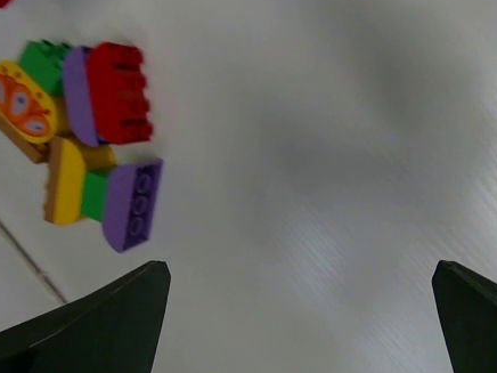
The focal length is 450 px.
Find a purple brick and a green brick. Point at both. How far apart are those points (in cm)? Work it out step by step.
Purple brick: pixel (133, 184), depth ≈ 29.2 cm
Green brick: pixel (42, 58), depth ≈ 28.8 cm
Offset in the image plane ≈ 10.0 cm
Depth offset = 29.2 - 28.8 = 0.4 cm
Straight-line distance = sqrt(offset in the image plane^2 + depth offset^2) = sqrt(10.0^2 + 0.4^2) = 10.0 cm
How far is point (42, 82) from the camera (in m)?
0.292
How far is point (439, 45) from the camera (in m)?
0.249
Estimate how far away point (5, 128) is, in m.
0.308
